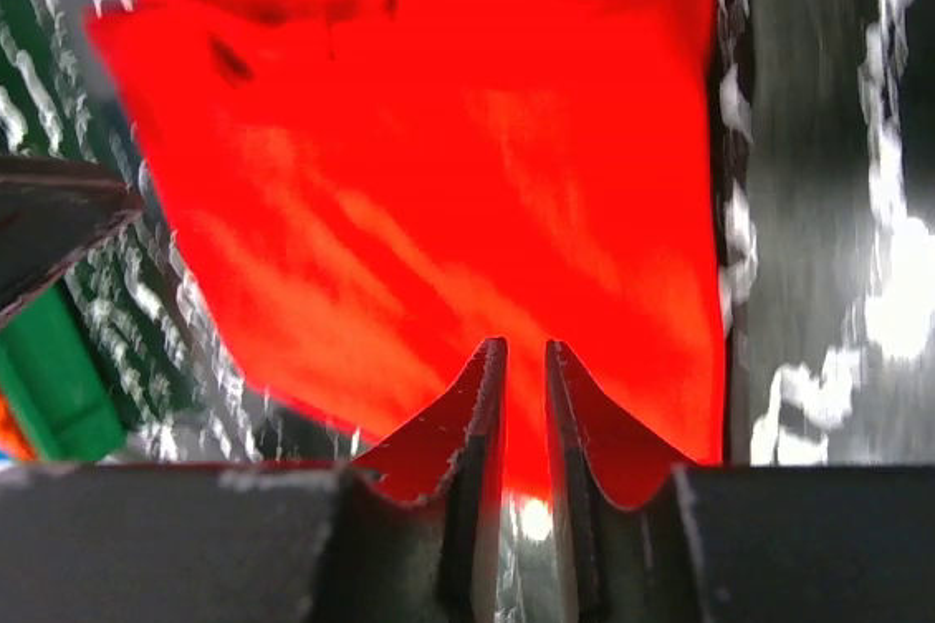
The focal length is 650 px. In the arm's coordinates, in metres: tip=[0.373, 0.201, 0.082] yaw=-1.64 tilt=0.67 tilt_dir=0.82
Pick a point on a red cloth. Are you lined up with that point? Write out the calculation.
Red cloth: at (412, 88)
Where the gripper would land, going straight down: (632, 252)
Error right in the image ≈ -0.076 m
Error up in the image ≈ 0.043 m
Image right, in the arm's axes = (cos(yaw), sin(yaw)) = (cos(-1.64), sin(-1.64)) = (-0.069, -0.998)
Image up, in the arm's axes = (-sin(yaw), cos(yaw)) = (0.998, -0.069)
Move = error right × image right + error up × image up = -0.076 × (-0.069, -0.998) + 0.043 × (0.998, -0.069) = (0.048, 0.073) m
Target = tip + move = (0.373, 0.201) + (0.048, 0.073) = (0.421, 0.274) m
Distance to move = √(0.048² + 0.073²) = 0.087 m
Lined up (within 0.02 m)? 0.087 ≥ 0.02, so no
